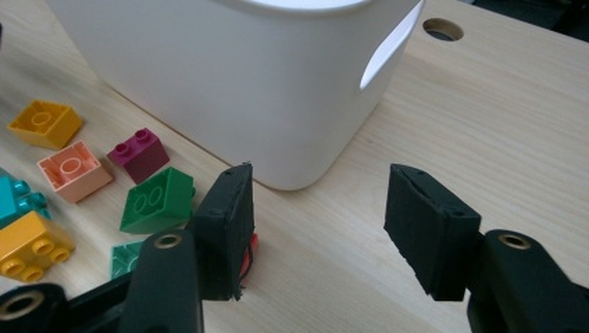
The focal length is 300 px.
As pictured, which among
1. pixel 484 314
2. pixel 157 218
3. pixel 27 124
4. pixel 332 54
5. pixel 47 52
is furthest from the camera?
pixel 47 52

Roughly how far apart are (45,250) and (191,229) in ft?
0.548

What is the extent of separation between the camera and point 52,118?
0.237 metres

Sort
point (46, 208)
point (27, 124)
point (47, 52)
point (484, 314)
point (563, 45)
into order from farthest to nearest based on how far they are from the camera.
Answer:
point (563, 45) > point (47, 52) > point (27, 124) > point (46, 208) > point (484, 314)

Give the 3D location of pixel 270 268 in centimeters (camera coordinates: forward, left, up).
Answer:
(19.8, 1.6, -6.7)

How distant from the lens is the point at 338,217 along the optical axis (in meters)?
0.221

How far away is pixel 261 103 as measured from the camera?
0.150 m

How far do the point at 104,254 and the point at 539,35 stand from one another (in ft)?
1.685

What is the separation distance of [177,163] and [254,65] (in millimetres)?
141

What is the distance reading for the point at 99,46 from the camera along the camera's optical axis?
0.699ft

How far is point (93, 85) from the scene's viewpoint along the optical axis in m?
0.285

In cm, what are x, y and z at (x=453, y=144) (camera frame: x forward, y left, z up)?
(26.6, -14.1, 1.9)

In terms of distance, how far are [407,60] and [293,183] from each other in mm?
217

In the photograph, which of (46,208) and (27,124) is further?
(27,124)

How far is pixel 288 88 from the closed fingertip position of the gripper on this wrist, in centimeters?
5.0

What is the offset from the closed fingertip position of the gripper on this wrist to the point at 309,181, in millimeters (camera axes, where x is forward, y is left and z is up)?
(102, -2, -4)

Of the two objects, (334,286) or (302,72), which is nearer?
(302,72)

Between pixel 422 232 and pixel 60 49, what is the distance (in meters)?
0.388

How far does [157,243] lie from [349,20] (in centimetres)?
9.5

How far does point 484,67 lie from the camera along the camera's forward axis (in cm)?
33.1

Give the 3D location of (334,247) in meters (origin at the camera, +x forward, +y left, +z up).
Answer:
(0.208, -0.028, -0.056)

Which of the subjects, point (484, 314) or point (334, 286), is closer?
point (484, 314)

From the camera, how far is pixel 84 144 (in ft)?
0.714

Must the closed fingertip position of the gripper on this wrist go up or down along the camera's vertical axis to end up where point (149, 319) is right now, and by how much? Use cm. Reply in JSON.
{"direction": "down", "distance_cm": 1.7}

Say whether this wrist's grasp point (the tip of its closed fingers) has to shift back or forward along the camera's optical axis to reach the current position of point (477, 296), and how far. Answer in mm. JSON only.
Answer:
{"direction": "back", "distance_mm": 42}

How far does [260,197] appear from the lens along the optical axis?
22.8 cm

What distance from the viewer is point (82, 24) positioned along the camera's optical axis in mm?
202
